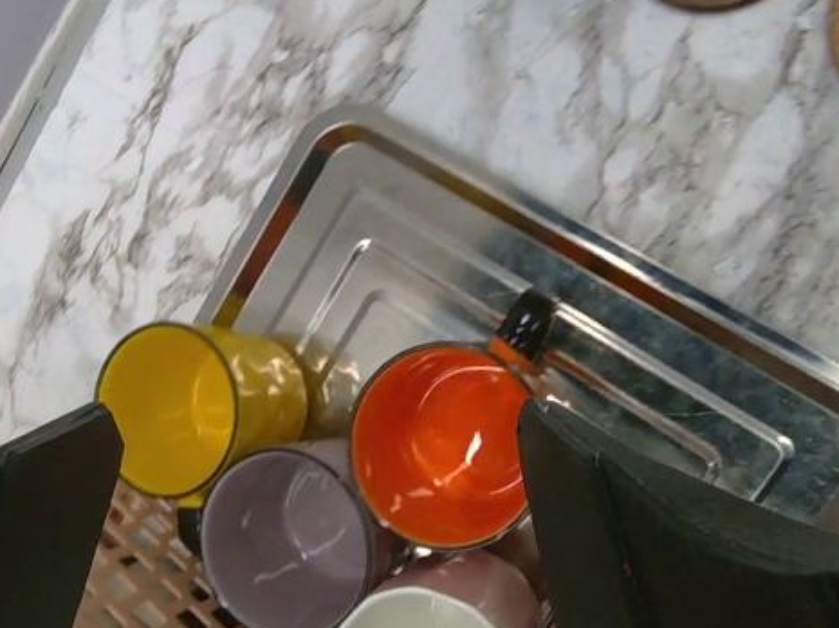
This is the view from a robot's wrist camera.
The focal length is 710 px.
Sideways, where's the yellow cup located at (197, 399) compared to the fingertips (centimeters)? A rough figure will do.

left 8 centimeters

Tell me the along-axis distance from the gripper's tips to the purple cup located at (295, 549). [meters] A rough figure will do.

0.08 meters

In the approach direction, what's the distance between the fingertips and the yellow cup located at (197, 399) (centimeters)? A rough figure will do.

16 centimeters

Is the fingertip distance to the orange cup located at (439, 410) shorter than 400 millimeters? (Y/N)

Y

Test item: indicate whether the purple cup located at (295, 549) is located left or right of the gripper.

left

